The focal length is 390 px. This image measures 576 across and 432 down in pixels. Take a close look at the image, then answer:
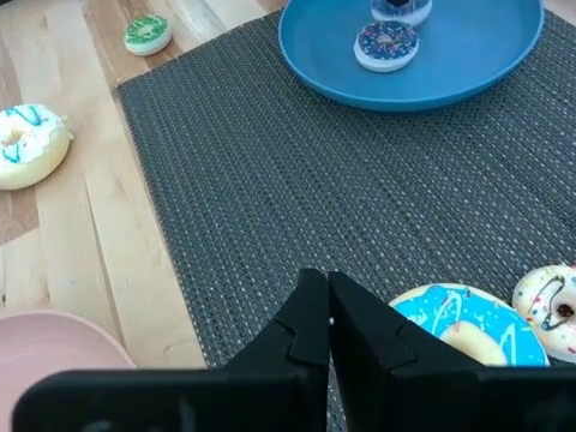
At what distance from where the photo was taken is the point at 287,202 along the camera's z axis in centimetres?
27.7

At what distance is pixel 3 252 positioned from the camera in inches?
11.82

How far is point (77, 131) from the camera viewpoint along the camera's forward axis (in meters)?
0.359

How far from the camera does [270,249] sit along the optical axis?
0.854 ft

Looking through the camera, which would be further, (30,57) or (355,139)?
(30,57)

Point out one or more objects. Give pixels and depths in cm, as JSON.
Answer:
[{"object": "larger light blue donut", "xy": [457, 318], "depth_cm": 19.4}, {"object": "tiny beige donut", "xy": [567, 305], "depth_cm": 19.9}]

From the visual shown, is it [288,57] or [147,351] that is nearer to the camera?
[147,351]

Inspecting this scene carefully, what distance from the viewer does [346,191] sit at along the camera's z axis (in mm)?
272

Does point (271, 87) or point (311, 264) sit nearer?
point (311, 264)

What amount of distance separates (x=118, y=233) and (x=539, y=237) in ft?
0.920

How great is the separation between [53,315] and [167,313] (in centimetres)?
6.7

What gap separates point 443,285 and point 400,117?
14.4cm

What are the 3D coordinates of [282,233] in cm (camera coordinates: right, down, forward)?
(-0.4, 1.2, 26.4)

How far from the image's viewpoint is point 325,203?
0.271 meters

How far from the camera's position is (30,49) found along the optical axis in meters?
0.454

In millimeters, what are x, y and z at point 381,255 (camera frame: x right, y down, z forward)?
(58, 24, 244)

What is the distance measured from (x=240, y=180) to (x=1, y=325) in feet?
0.585

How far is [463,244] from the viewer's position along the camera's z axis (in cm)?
23.8
